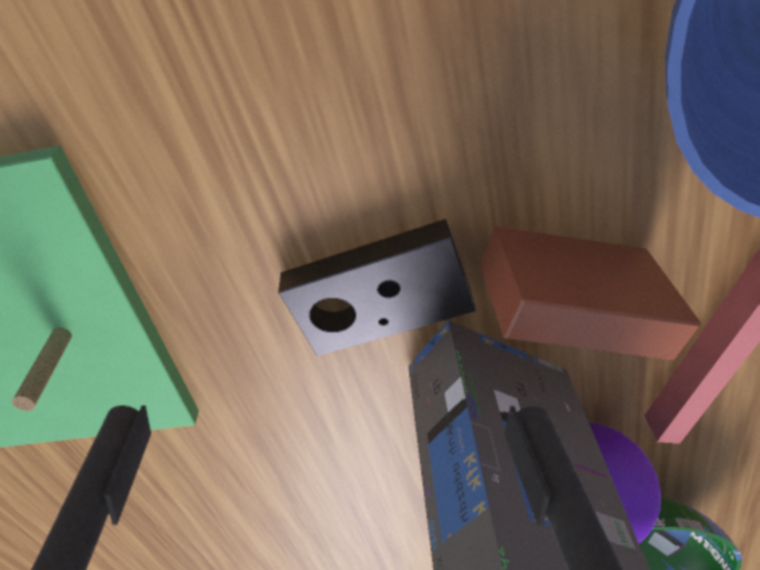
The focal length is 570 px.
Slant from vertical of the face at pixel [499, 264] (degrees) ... 0
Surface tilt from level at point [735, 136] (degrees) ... 53
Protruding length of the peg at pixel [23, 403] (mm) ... 36
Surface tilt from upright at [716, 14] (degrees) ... 55
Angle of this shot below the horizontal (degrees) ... 50
